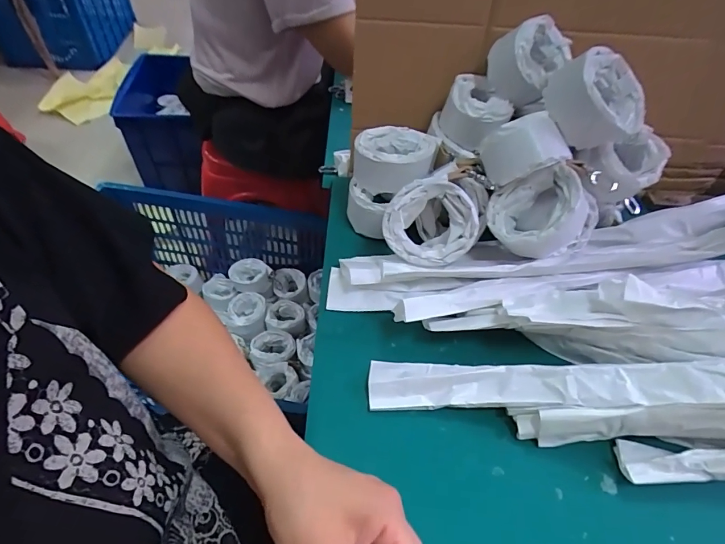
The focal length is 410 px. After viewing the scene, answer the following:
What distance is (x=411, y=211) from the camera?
0.451 meters

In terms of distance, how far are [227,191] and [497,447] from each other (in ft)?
3.134

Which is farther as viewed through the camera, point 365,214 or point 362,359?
point 365,214

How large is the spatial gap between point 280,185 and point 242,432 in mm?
836

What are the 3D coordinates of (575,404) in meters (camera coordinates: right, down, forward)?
(0.192, 0.119, 0.368)

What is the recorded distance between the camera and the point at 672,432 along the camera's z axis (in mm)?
364

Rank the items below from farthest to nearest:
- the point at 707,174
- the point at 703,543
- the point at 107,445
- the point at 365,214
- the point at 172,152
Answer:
the point at 172,152 → the point at 707,174 → the point at 365,214 → the point at 703,543 → the point at 107,445

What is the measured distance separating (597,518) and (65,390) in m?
0.410

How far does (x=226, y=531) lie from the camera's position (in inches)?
15.46

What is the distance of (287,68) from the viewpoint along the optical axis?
32.30 inches

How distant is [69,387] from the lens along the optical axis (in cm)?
20.3

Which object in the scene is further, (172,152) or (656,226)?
(172,152)

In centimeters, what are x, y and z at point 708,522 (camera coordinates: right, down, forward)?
(30.2, 21.8, 35.6)

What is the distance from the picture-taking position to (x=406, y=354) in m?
0.430

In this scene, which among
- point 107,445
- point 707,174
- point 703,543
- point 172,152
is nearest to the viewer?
point 107,445

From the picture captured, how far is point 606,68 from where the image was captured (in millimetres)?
425

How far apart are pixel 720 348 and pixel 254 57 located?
0.853m

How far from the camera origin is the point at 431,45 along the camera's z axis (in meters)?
0.576

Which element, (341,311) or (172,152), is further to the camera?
(172,152)

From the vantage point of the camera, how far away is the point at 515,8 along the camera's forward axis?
58.0cm

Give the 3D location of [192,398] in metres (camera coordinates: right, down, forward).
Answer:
(-0.121, 0.090, 0.290)

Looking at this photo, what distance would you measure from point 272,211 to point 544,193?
0.708 meters

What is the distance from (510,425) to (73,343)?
1.188 ft
